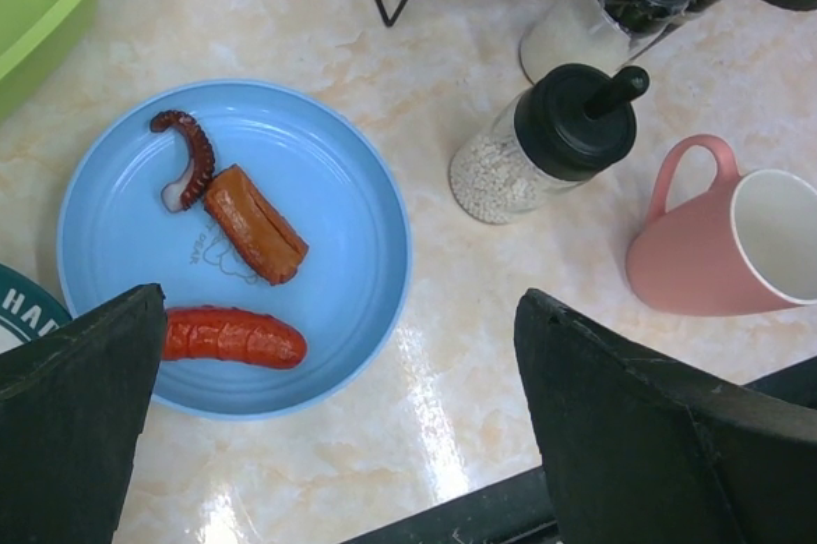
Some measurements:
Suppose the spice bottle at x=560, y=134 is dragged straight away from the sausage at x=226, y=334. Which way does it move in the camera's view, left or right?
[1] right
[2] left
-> 1
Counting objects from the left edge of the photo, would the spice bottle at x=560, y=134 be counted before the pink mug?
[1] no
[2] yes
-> 2
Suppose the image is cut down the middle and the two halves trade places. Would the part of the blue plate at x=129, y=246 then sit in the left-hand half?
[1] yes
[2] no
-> 2
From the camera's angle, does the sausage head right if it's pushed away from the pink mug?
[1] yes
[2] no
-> 2
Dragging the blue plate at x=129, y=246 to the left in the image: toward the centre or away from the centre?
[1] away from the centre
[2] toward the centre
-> 1
